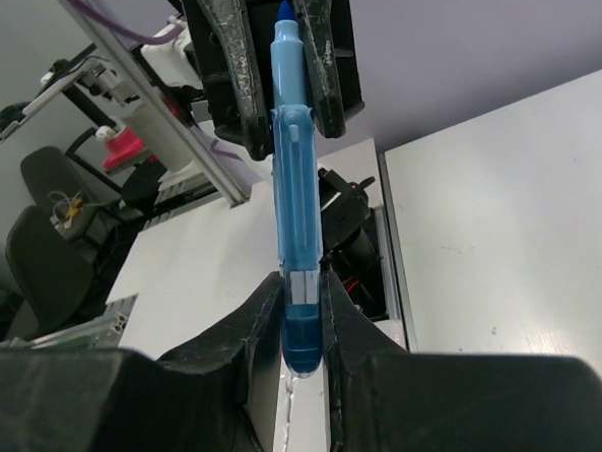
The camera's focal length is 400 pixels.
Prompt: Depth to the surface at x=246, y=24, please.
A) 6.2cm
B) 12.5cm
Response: B)

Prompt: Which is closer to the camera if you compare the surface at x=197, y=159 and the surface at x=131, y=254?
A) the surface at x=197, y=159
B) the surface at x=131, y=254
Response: A)

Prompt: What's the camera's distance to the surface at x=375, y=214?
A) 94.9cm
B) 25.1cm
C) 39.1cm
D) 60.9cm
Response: D)

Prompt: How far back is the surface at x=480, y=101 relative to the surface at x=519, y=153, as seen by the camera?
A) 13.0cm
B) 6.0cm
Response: A)

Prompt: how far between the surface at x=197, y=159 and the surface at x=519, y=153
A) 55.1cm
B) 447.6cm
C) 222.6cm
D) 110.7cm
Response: A)

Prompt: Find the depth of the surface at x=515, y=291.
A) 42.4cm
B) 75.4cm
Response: A)

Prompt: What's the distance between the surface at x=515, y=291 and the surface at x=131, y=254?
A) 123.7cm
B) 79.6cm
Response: B)

